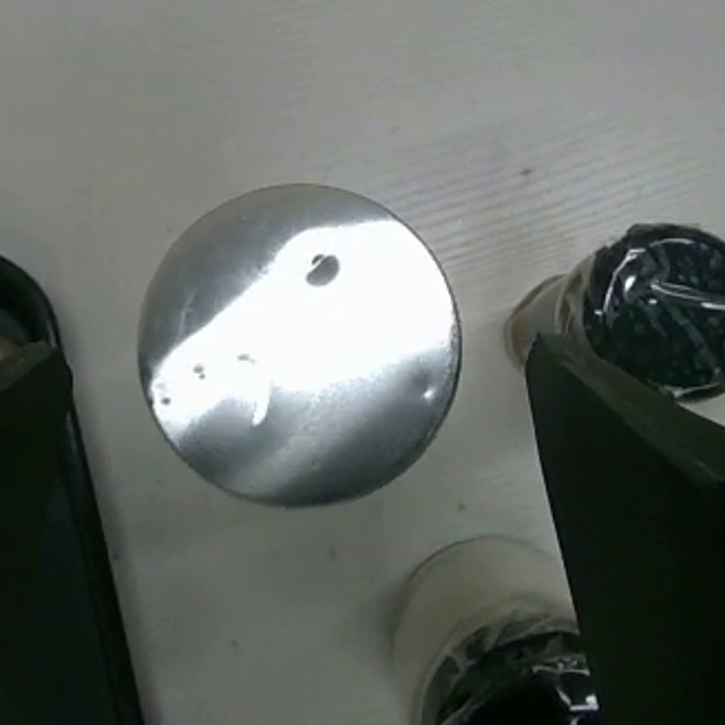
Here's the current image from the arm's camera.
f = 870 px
The horizontal offset in the image from the tool tip to the black tray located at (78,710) is 7.6 cm to the left.
